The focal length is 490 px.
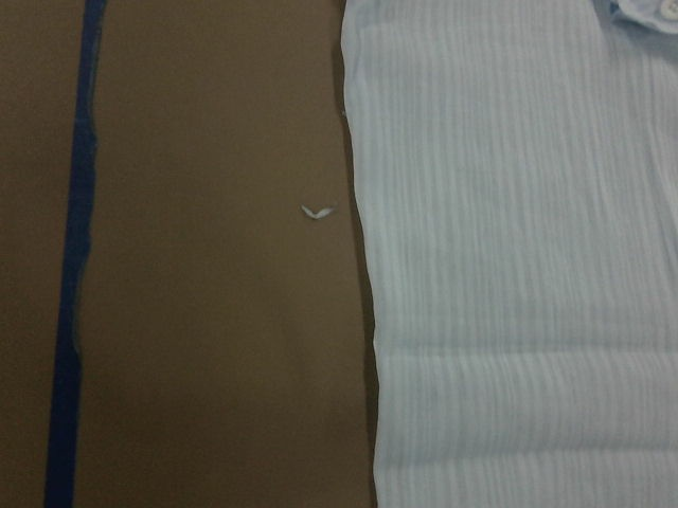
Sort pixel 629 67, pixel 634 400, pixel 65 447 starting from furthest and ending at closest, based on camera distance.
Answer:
1. pixel 629 67
2. pixel 634 400
3. pixel 65 447

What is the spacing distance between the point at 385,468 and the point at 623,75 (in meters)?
0.214

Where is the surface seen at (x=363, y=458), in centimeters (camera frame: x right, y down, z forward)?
(0.9, 7.8, 19.0)

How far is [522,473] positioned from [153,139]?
0.666 ft

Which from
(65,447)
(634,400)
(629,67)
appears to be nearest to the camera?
(65,447)

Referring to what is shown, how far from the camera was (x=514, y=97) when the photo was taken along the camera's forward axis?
0.757ft

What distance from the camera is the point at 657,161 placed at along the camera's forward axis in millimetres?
232

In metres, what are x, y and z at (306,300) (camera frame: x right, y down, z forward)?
(-0.013, 0.018, 0.200)

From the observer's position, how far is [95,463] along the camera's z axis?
0.583 feet

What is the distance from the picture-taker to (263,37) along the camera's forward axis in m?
0.223

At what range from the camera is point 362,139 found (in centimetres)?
21.7

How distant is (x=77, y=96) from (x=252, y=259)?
10.1cm

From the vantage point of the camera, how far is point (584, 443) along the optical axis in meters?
0.200

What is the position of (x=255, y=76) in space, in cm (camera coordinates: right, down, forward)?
(-3.7, -8.0, 21.9)

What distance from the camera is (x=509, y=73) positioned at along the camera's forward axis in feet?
0.763

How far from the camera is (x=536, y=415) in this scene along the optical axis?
199 mm

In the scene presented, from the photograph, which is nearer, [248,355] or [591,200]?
[248,355]

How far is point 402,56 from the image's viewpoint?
0.743ft

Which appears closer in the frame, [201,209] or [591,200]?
[201,209]

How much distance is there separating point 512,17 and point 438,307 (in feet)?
0.491

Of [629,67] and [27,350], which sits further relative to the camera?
[629,67]

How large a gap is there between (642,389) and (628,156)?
0.107 metres

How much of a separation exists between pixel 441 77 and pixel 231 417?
0.567ft
